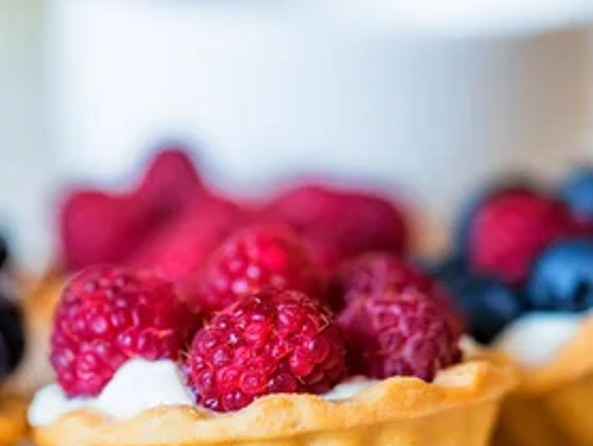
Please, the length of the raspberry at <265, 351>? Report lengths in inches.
0.9 inches
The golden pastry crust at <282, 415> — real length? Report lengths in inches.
2.6 inches
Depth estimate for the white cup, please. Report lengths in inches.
24.6 inches
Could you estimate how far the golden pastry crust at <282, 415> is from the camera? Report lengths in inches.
18.1 inches
